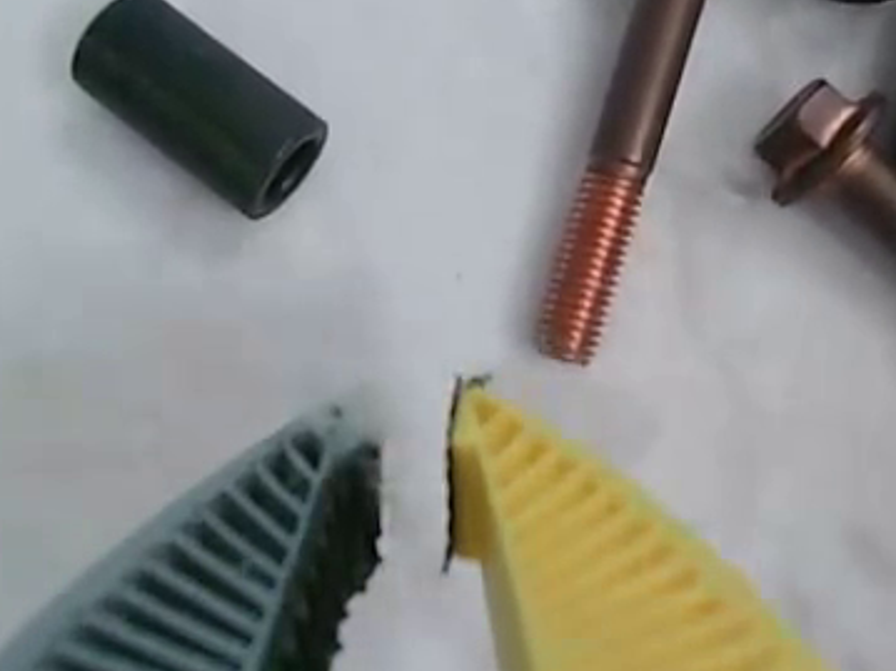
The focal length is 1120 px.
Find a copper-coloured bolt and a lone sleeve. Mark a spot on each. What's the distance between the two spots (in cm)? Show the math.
Copper-coloured bolt: at (657, 101), depth ≈ 17.0 cm
Lone sleeve: at (200, 101), depth ≈ 16.4 cm
Offset in the image plane ≈ 6.8 cm
Depth offset = 17.0 - 16.4 = 0.6 cm
Total distance = √(offset in the image plane² + depth offset²) = √(6.8² + 0.6²) = 6.8 cm
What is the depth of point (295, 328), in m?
0.17
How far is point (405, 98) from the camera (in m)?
0.18
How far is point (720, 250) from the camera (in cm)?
17.4
